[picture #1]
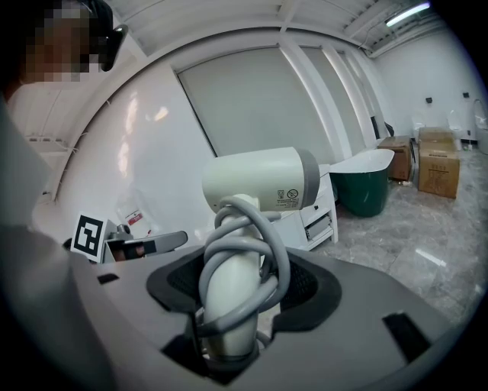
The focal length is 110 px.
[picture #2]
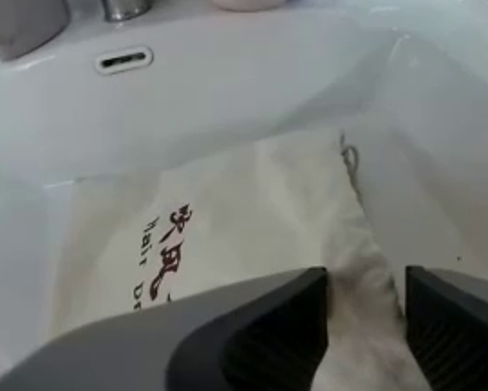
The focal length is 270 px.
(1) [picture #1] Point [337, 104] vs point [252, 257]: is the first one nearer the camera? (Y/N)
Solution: N
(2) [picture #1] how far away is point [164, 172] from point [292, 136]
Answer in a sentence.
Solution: Taking depth into account, point [292, 136] and point [164, 172] are 155.1 cm apart.
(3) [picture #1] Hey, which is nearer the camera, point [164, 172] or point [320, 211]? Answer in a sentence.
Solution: Of point [164, 172] and point [320, 211], the shallower in depth is point [320, 211].
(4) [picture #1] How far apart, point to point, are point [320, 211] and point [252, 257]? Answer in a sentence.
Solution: Between point [320, 211] and point [252, 257], the distance is 94.8 cm.
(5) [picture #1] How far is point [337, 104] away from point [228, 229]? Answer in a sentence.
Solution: Measured in 3D, the distance from point [337, 104] to point [228, 229] is 226.1 cm.
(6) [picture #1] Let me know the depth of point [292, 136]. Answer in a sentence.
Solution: The camera sees point [292, 136] at a depth of 130.9 cm.
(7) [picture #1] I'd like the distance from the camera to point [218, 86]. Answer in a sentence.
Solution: From the lens, point [218, 86] is about 109.6 cm away.
